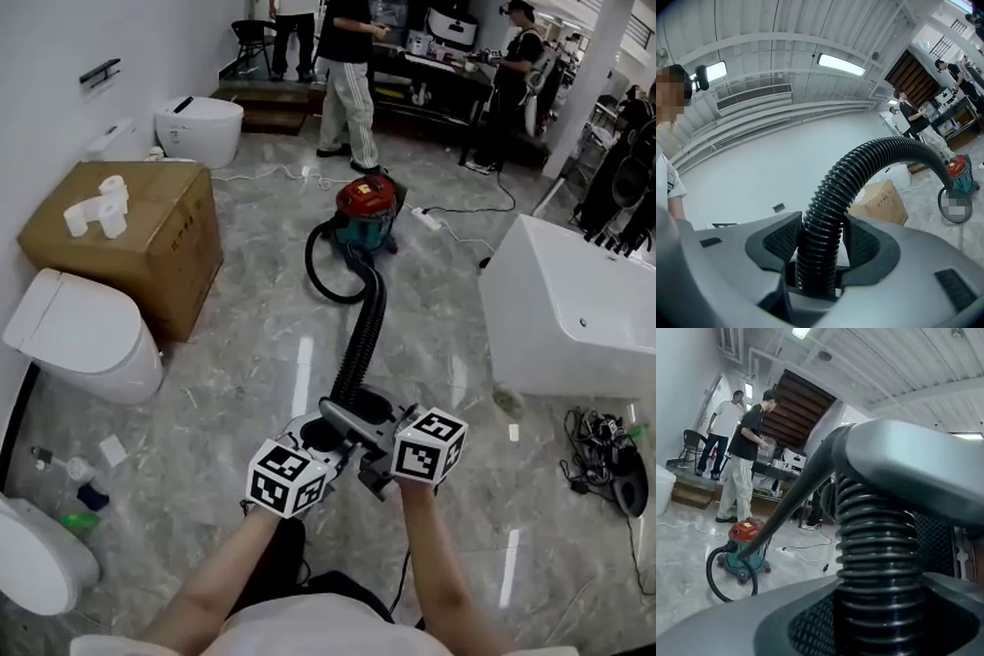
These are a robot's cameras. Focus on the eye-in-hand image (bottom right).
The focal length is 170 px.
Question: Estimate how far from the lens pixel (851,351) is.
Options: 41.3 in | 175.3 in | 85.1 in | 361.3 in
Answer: 85.1 in

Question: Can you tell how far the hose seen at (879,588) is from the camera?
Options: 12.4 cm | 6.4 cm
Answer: 6.4 cm

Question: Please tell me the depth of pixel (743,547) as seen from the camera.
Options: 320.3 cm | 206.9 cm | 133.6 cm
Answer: 133.6 cm

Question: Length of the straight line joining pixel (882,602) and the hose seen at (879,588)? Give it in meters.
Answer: 0.007 m

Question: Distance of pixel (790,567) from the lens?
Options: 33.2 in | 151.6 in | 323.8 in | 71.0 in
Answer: 71.0 in

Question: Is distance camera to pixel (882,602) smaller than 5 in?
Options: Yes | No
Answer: Yes

